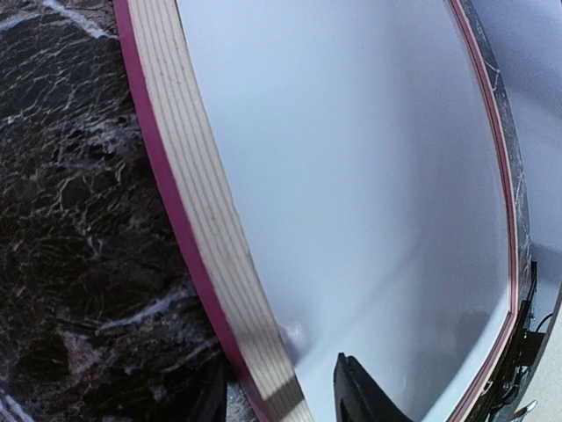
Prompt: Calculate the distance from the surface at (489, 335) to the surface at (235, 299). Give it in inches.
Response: 13.1 inches

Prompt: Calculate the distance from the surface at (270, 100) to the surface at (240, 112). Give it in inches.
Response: 0.6 inches

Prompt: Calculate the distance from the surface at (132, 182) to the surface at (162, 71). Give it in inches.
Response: 1.3 inches

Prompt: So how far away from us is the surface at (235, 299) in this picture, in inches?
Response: 3.2 inches

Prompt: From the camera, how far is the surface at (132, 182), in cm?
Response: 8.4 centimeters

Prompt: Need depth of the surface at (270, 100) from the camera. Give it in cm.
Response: 11.2 centimeters

